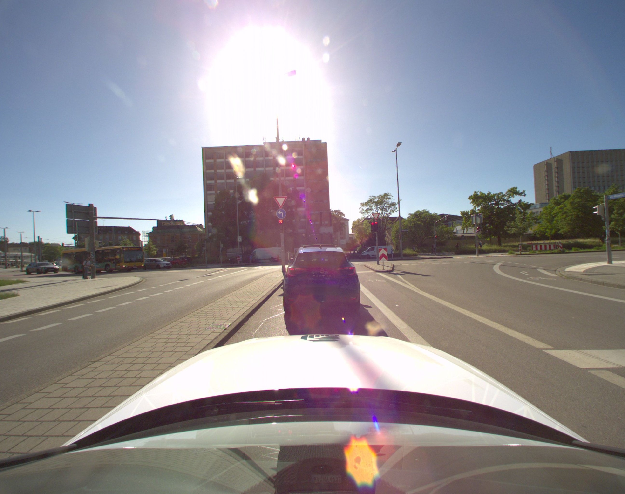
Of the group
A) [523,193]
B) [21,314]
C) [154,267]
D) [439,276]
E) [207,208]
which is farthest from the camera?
[207,208]

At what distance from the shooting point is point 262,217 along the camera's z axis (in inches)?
2110

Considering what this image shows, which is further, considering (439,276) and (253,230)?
(253,230)

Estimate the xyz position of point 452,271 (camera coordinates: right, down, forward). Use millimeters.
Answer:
(7491, 1381, 12889)

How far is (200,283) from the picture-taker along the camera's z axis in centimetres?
1159

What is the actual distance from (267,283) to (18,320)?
6783mm

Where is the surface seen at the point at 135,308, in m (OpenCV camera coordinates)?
(-5.13, 1.77, 6.62)

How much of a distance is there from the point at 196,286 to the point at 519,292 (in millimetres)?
12067

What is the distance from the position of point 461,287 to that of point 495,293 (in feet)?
3.84

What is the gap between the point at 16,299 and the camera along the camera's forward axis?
990 cm

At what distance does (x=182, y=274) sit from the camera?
60.2 feet

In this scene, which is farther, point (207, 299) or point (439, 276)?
point (439, 276)

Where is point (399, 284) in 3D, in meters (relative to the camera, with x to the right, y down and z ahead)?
(3.21, 1.51, 9.13)

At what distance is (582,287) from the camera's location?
7736 mm

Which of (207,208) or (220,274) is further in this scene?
(207,208)

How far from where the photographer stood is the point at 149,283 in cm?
1369

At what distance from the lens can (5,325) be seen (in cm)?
570

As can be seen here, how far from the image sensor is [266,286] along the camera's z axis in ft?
28.5

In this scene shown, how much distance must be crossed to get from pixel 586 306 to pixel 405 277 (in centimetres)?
580

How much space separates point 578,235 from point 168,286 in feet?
225

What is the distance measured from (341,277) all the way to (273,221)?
48678mm

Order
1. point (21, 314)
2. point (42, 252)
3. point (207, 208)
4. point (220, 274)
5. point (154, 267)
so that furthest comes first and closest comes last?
point (207, 208)
point (42, 252)
point (154, 267)
point (220, 274)
point (21, 314)

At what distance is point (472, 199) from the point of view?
46970 mm
